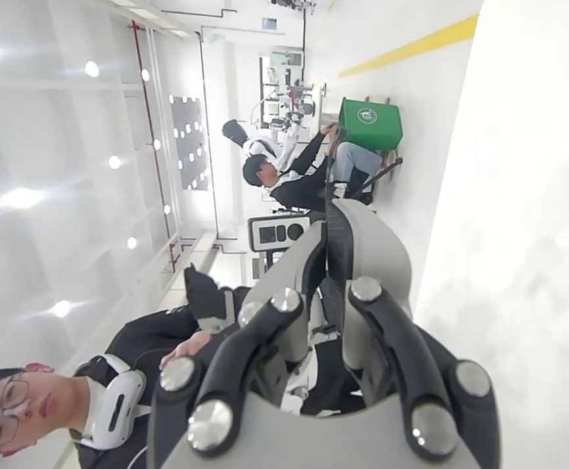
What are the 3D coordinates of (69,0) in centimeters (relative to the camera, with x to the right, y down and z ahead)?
(-328.7, -367.5, 489.0)

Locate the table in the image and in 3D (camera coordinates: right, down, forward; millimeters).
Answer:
[568, 156], at (240, -66, 211)

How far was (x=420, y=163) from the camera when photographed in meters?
1.812

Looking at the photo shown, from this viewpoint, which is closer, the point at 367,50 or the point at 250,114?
the point at 367,50

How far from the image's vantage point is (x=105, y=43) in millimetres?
5549

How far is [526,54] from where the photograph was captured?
0.829 ft

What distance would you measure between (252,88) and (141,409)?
7.411 metres

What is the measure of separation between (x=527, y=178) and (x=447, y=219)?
14.8 cm

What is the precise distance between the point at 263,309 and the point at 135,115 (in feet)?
24.877

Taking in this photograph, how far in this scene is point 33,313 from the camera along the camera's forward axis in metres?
4.607

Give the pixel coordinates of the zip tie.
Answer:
(328, 177)

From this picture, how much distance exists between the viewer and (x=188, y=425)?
0.066 meters

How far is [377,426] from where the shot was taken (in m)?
0.059

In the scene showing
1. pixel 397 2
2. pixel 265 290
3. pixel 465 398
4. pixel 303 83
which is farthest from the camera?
pixel 303 83

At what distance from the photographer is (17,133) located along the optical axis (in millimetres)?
4274

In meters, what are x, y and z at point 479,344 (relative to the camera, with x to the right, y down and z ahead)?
(0.233, 0.131, 0.325)

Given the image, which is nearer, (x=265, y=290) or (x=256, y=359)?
(x=256, y=359)

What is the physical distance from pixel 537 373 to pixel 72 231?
6.008m

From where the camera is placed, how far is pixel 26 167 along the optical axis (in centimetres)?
441.5
